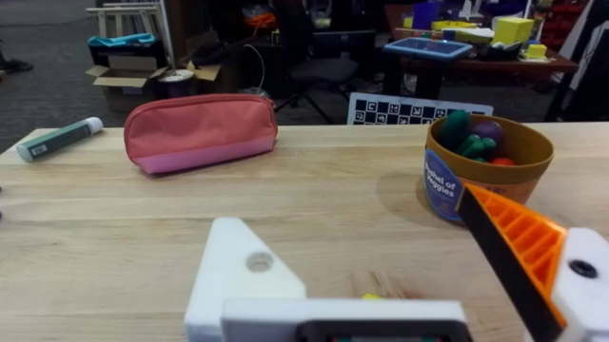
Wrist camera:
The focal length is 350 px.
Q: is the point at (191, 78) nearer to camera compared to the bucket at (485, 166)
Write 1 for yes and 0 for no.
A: 0
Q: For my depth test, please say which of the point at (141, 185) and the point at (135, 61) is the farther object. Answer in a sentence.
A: My answer is the point at (135, 61).
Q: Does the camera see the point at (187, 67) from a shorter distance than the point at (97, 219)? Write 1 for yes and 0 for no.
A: 0
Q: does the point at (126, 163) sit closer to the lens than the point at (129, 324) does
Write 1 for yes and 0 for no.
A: 0
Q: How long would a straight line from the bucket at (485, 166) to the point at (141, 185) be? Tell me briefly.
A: Around 45.8 centimeters, point to point.
